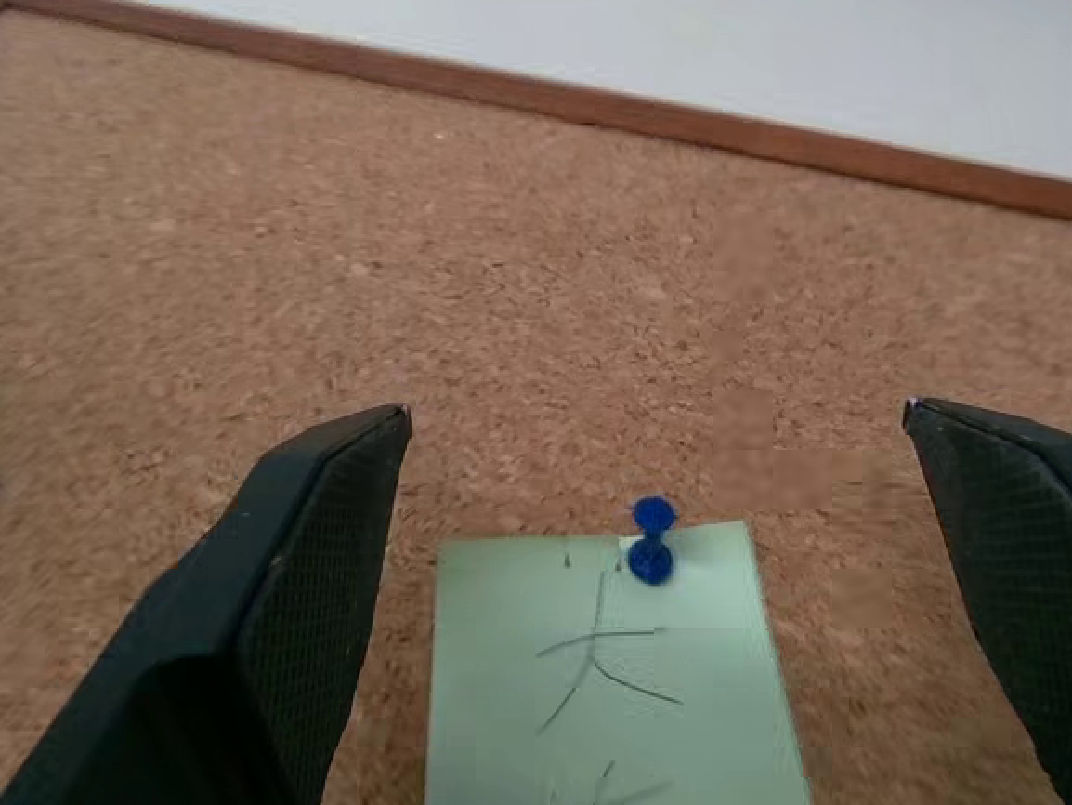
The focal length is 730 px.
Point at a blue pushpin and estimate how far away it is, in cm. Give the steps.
Position in the image: (651, 538)
Edge pixels: (650, 584), (653, 497)
Apparent span = √((653 - 650)² + (584 - 497)²) = 87 px
Actual span ≈ 1.3 cm
Distance = focal length · actual span / apparent span = 730 · 1.3 / 87 = 10.9 cm
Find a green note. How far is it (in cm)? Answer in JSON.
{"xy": [614, 675], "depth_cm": 10.3}
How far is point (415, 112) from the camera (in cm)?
20.8
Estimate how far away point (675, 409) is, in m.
0.136
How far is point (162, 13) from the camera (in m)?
0.239
